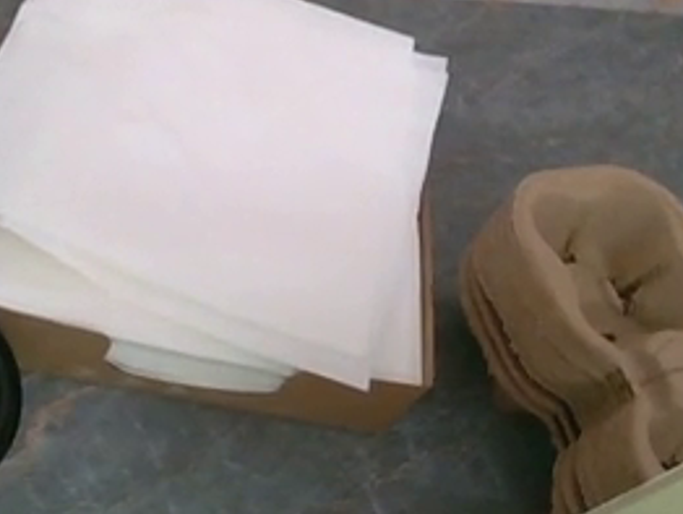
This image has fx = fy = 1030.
### How much distance separates the camera from pixel (74,56) (inches)?
18.3

### pixel (626,48) further from lens than pixel (647,473)
Yes

### How far does pixel (551,379) lie from the point of view of this shot (inches)?
18.8

### please estimate depth for pixel (580,194)
Answer in inches.
19.8

### Next: pixel (548,194) or pixel (58,230), which is closer to the camera?
pixel (58,230)

